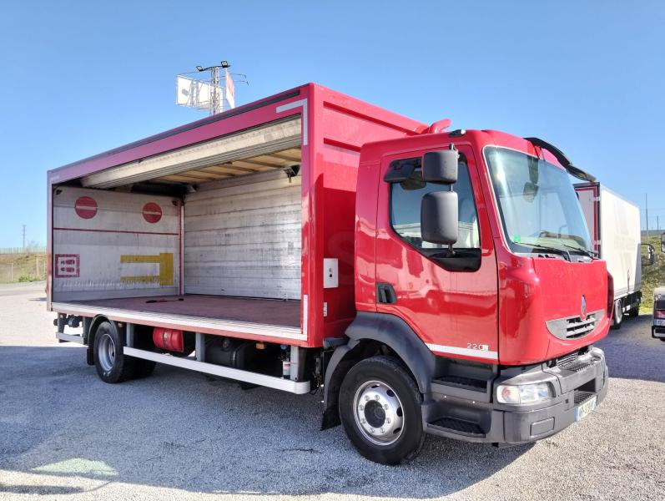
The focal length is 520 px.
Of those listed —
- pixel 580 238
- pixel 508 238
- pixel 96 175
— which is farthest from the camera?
pixel 96 175

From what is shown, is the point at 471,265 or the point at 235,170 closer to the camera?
the point at 471,265

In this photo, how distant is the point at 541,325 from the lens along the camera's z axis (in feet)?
11.0

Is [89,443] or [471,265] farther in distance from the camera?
[89,443]

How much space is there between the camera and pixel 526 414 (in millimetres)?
3332

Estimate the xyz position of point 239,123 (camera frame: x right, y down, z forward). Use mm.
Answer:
(-883, -1203, 4918)

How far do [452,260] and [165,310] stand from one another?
4.39 meters

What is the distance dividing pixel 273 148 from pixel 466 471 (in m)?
3.37

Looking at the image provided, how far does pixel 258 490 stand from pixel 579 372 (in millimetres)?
2459

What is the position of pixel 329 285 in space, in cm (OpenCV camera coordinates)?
(-3, 30, 437)

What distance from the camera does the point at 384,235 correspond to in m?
4.05

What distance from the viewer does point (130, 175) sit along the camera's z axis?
714 cm

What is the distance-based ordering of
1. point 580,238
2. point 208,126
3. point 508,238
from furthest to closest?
point 208,126
point 580,238
point 508,238

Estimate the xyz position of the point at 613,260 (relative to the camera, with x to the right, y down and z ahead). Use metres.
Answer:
(5.70, 0.21, 10.54)

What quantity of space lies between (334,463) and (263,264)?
169 inches

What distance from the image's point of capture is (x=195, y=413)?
5.59 m

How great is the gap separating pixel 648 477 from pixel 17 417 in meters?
5.90

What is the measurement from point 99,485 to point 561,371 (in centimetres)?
344

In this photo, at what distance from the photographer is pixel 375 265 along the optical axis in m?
4.11

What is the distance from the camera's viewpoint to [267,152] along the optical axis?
5340 mm

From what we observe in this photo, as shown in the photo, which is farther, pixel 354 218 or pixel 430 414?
pixel 354 218

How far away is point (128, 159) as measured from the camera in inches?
259

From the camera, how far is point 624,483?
145 inches
